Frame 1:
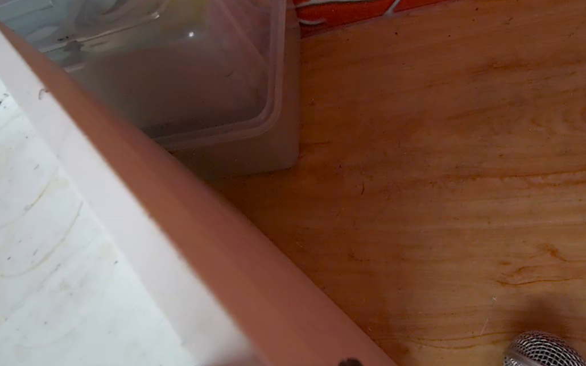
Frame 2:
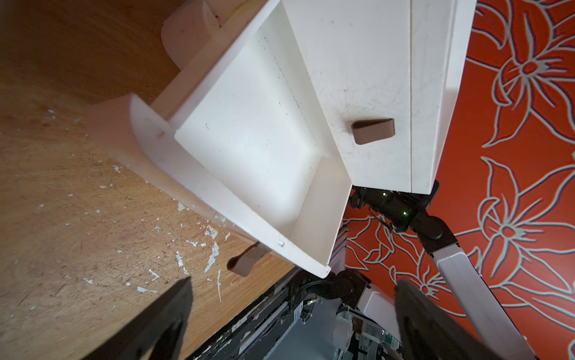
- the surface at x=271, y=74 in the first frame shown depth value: 13 inches
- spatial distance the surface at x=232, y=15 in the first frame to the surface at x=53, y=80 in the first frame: 6 inches
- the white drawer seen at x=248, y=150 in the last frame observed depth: 8 inches
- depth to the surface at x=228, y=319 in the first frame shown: 4 inches
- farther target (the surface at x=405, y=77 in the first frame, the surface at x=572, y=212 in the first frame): the surface at x=405, y=77 in the first frame
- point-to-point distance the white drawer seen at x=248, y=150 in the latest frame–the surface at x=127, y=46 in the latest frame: 6 inches
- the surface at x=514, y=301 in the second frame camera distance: 22 inches
